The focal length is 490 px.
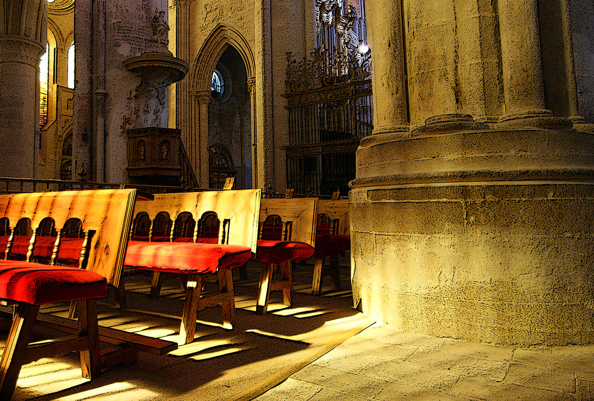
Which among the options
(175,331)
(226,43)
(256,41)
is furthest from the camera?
(226,43)

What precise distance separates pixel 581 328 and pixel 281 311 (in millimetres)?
1858

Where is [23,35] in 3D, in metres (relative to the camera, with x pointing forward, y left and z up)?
(13.17, 7.99, 4.82)

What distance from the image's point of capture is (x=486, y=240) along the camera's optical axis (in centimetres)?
300

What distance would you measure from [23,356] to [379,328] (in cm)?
213

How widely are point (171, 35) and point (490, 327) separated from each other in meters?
17.0

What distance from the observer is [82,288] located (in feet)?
6.24

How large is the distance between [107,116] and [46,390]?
26.2ft

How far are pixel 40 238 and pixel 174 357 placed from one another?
201 centimetres

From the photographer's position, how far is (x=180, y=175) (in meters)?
8.56

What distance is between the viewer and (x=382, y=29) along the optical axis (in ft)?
12.0

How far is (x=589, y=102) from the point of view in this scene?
4.46m

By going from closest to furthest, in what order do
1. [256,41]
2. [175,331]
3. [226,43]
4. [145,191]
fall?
[175,331] → [145,191] → [256,41] → [226,43]

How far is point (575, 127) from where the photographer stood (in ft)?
11.2

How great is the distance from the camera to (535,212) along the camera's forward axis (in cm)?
298

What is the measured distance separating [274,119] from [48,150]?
36.4 feet

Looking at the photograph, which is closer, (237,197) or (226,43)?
(237,197)

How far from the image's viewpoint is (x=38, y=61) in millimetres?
13679

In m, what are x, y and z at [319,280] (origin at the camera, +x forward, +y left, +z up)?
(4.61, -0.19, -0.72)

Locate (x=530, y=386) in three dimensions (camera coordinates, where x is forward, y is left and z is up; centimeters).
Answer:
(223, -95, -76)

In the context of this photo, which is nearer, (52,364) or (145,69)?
(52,364)

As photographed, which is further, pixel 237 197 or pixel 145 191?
pixel 145 191

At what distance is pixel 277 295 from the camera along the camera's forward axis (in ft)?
14.8
